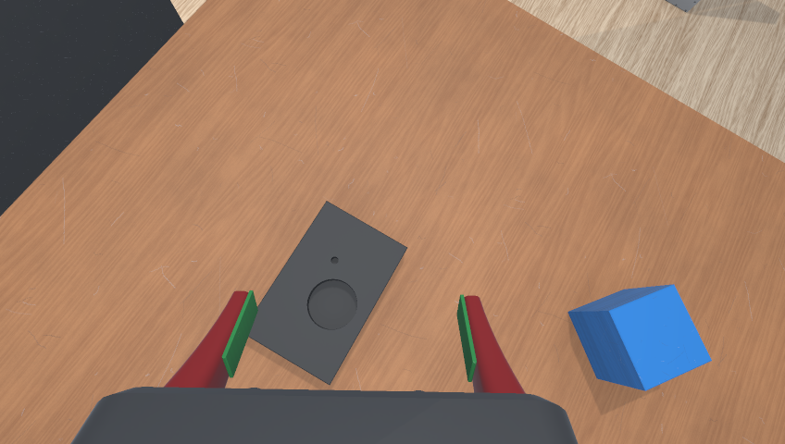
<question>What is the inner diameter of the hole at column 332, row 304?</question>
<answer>0.027 m</answer>
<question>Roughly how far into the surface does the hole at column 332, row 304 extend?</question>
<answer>0.009 m</answer>
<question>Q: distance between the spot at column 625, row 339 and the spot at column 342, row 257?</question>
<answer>0.153 m</answer>
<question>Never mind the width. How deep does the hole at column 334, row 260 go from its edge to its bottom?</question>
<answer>0.006 m</answer>
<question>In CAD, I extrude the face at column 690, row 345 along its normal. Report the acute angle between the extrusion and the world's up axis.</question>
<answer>0 deg</answer>
